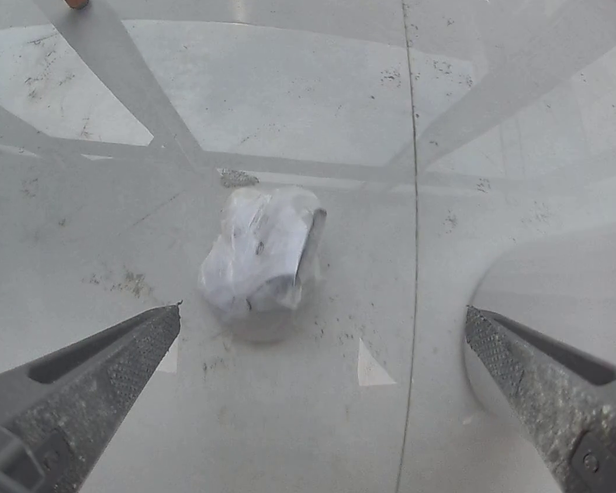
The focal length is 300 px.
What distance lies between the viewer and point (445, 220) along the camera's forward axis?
0.26 metres

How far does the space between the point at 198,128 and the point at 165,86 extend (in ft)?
0.18

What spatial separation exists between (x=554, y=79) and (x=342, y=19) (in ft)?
0.96

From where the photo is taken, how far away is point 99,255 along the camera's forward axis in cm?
22.9

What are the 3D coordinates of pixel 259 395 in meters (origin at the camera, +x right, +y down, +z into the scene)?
(-0.038, 0.120, 0.241)

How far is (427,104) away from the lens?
0.26m

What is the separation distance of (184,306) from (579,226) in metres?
0.41

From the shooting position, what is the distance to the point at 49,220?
0.22 m

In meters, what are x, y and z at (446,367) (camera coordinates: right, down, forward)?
(0.121, 0.112, 0.258)

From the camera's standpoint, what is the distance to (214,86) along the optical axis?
24.1 cm

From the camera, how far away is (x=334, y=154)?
253 millimetres

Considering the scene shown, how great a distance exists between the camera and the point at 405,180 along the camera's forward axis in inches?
10.18

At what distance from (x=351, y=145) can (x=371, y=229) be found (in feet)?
0.25

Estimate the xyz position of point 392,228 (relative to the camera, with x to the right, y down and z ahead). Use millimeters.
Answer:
(72, -13, 256)

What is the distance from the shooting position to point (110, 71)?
229mm

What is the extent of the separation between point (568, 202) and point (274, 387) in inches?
13.96

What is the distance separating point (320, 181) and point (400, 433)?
0.23 meters

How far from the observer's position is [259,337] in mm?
241
